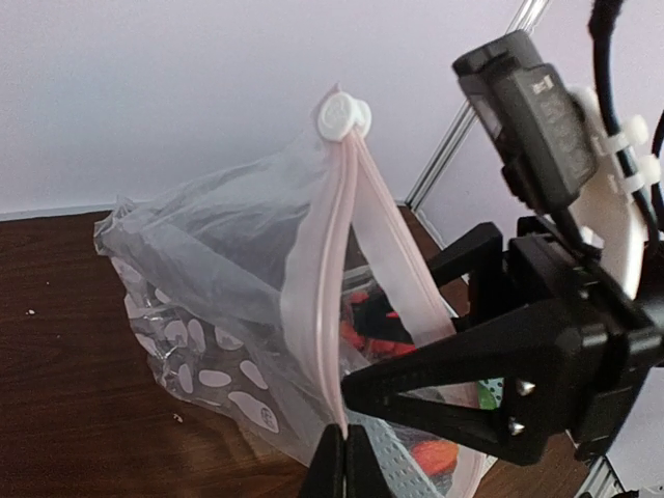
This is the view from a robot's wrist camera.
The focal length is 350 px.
[request] So how far is the spot at pixel [60, 442] from the spot at pixel [142, 396]? Use cm. Number only.
[reply] 10.8
[request] the camera and the spot at pixel [399, 422] less than 16 centimetres apart? (yes/no)
[reply] yes
[request] What's the distance to the spot at pixel [142, 396] from the camera position? Use cm. Number only.
[reply] 31.4
[request] Compare the depth of the spot at pixel [536, 291] and the spot at pixel [60, 442]. Which is farther?
[reply] spot at pixel [60, 442]
